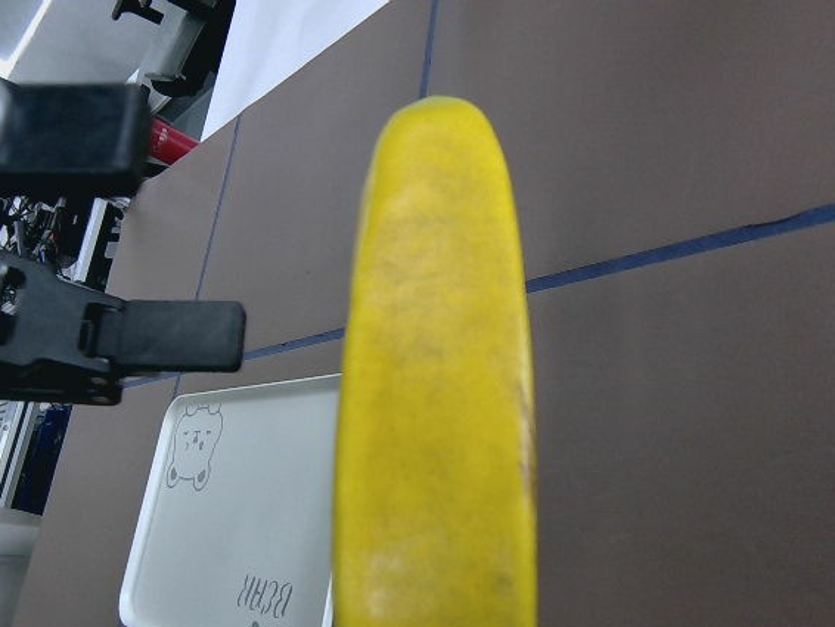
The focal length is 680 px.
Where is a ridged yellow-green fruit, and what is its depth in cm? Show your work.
Position in the image: (432, 505)
Opposite edges: (341, 402), (533, 402)
Span in the image = 533 - 341 = 192 px
True span ≈ 3.5 cm
Distance from the camera = focal length * true span / span in the image = 680 * 3.5 / 192 = 12.4 cm
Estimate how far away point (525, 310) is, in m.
0.126
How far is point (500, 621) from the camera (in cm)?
10.8
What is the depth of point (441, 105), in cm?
15.7
